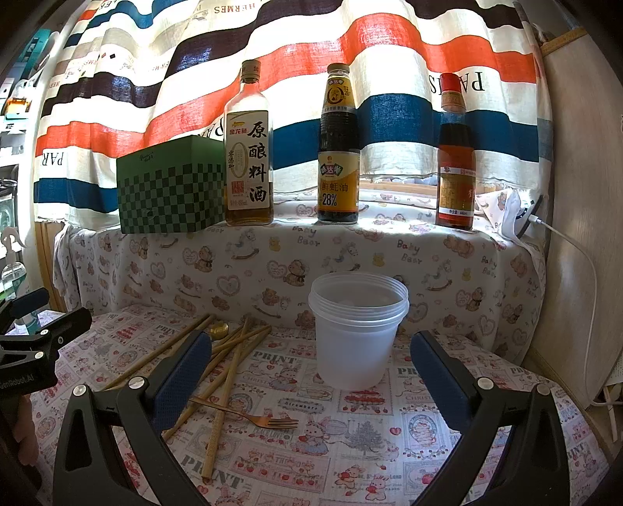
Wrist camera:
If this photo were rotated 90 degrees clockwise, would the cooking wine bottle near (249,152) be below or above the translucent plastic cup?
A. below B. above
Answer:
B
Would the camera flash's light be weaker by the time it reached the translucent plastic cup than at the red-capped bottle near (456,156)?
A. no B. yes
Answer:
A
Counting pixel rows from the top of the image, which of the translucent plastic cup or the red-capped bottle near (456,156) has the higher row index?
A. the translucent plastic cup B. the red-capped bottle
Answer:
A
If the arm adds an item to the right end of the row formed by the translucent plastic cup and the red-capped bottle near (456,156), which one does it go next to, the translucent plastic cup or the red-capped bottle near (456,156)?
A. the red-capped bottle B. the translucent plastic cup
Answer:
A
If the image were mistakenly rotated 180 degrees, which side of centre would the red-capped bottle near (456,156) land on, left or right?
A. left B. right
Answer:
A
